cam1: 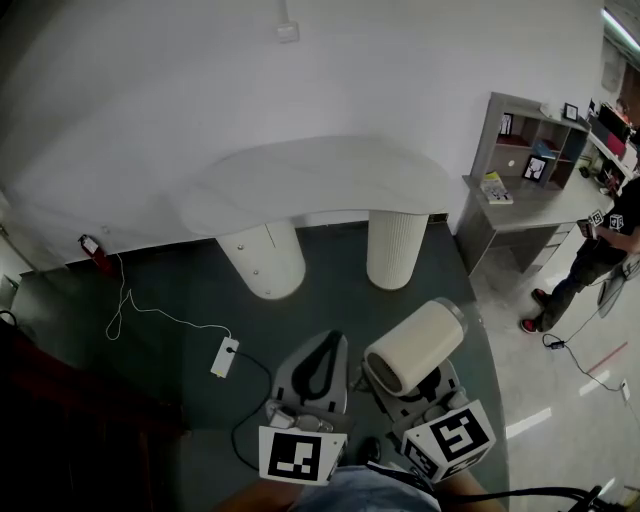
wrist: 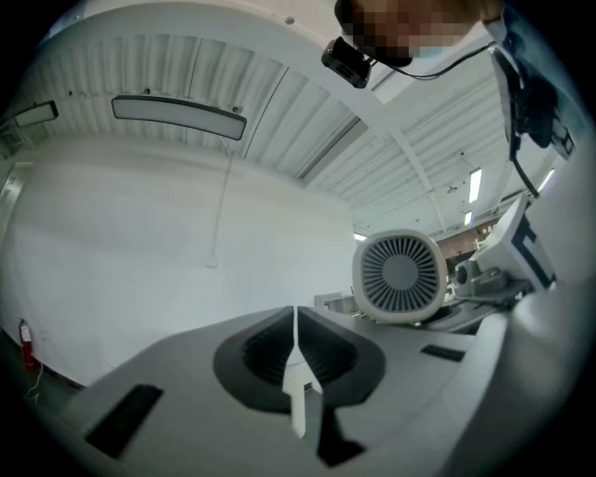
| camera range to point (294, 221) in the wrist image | 160 cm. |
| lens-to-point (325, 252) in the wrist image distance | 171 cm. |
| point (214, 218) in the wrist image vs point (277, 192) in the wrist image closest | Point (214, 218) in the wrist image. |
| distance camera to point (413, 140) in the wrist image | 118 cm. |
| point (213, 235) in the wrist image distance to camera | 108 cm. |
